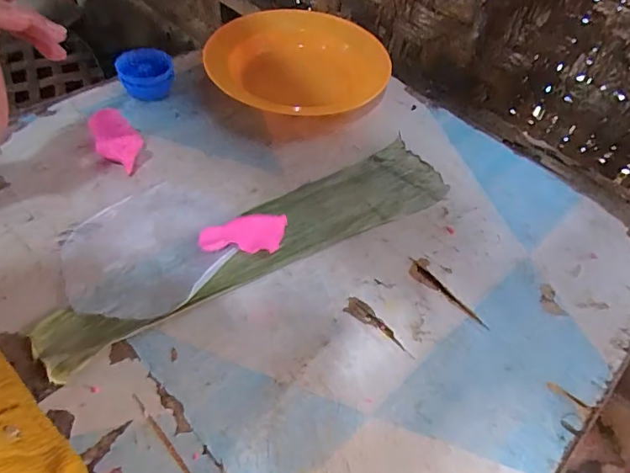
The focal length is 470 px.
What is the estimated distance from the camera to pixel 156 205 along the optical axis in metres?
0.446

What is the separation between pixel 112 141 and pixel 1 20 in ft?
0.563

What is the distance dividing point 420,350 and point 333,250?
120 mm

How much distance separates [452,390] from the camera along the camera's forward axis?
36.1 centimetres

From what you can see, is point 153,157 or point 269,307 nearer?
point 269,307

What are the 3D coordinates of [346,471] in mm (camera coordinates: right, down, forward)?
(21, 160, 318)

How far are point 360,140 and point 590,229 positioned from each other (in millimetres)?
257

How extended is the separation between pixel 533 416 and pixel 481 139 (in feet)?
1.057

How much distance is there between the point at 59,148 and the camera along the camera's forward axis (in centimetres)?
48.0

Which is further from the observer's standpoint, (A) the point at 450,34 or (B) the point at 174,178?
(A) the point at 450,34

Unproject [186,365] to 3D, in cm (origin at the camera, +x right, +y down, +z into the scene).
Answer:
(-9.7, 9.7, 35.2)

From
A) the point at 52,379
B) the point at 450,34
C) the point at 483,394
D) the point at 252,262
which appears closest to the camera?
the point at 52,379

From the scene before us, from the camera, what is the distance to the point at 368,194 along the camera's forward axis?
1.585ft

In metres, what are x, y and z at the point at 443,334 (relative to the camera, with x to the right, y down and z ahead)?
(0.107, 0.082, 0.390)

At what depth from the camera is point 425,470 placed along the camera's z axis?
322 millimetres

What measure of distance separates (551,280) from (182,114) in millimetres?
423

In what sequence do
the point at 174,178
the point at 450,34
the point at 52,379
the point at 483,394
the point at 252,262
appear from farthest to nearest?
the point at 450,34 > the point at 174,178 > the point at 252,262 > the point at 483,394 > the point at 52,379

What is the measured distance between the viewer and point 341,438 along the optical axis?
33.1 cm

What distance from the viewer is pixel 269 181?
48.9 cm

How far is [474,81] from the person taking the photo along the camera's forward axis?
0.748m

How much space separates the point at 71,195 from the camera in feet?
1.458

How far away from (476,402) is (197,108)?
1.388ft

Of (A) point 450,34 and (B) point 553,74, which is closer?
(B) point 553,74
